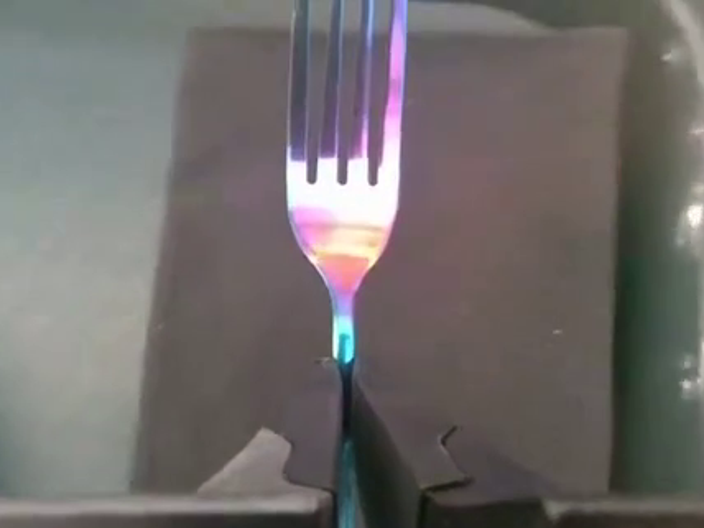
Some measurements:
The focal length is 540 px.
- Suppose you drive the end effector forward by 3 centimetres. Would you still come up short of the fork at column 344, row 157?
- No
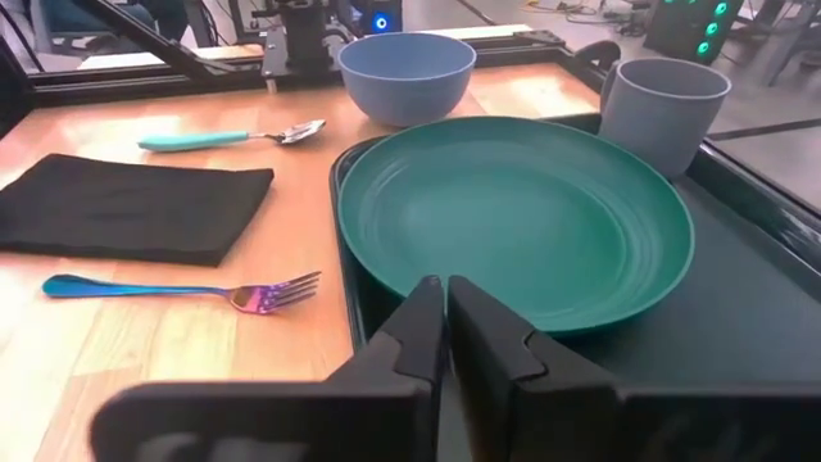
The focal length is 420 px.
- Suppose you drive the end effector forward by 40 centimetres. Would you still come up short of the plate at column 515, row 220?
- No
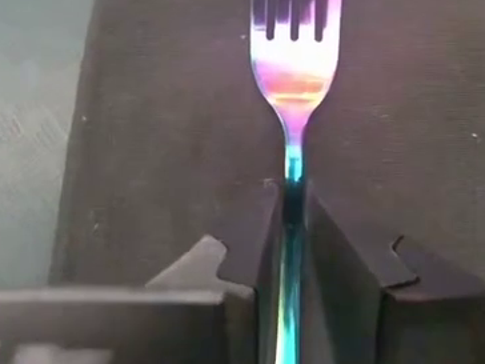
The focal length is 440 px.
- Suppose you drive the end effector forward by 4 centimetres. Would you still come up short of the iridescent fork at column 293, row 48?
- No
